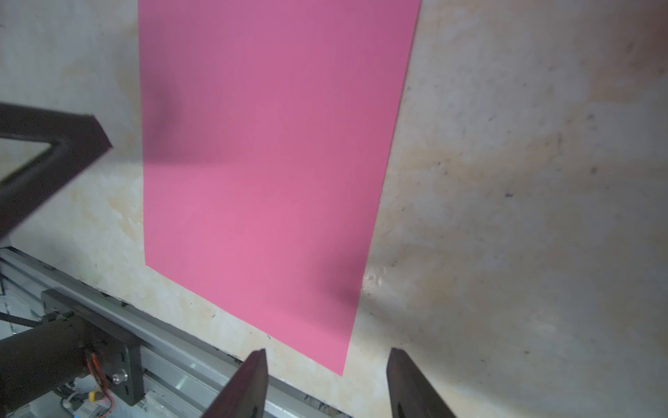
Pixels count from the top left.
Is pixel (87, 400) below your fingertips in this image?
Yes
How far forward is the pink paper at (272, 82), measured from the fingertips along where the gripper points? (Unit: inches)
About 3.0 inches
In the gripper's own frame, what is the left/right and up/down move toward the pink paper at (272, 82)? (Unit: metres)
0.031 metres left; 0.093 metres up
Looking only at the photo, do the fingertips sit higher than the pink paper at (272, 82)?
No
